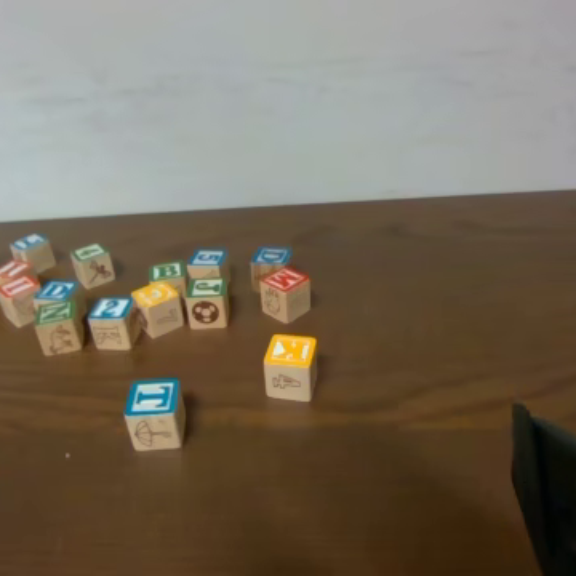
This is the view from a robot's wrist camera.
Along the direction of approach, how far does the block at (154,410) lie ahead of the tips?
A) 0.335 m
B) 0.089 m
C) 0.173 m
C
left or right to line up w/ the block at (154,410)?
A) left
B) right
A
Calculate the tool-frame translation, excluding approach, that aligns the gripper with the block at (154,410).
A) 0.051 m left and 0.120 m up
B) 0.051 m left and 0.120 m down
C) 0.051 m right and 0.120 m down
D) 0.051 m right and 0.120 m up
B
